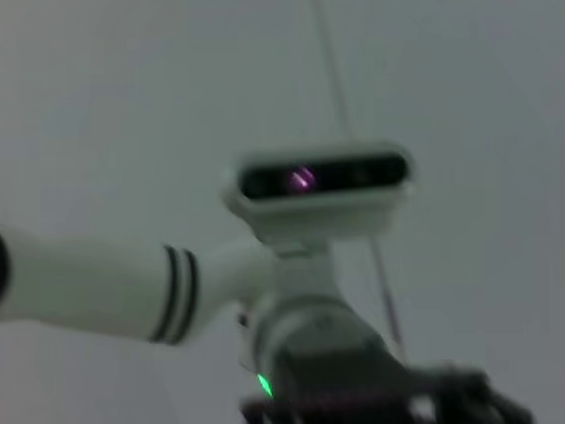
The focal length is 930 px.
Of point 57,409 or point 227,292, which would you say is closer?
point 227,292

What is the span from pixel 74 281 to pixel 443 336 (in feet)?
1.338

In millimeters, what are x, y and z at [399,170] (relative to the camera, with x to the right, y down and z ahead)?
(61, -22, 485)

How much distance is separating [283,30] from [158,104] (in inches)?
4.84

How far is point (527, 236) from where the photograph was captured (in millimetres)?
806

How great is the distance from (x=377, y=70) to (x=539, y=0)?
14.7cm

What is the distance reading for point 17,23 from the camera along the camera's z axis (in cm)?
79.1

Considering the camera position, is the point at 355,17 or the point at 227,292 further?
the point at 355,17

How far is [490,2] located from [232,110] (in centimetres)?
23.6

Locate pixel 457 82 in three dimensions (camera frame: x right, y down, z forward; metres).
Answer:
(0.149, -0.111, 0.795)

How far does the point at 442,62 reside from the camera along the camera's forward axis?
793 mm

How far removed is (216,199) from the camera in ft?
2.619

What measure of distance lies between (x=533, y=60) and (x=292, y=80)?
205 mm

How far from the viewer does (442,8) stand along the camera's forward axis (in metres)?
0.789

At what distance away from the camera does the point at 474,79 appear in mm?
794

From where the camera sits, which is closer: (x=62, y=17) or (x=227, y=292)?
(x=227, y=292)

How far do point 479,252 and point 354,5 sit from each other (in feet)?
0.780

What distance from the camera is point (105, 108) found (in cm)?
79.4

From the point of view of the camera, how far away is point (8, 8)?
790mm

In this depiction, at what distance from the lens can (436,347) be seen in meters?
0.815

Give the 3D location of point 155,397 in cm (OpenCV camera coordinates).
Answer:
(-11.1, 16.2, 81.9)
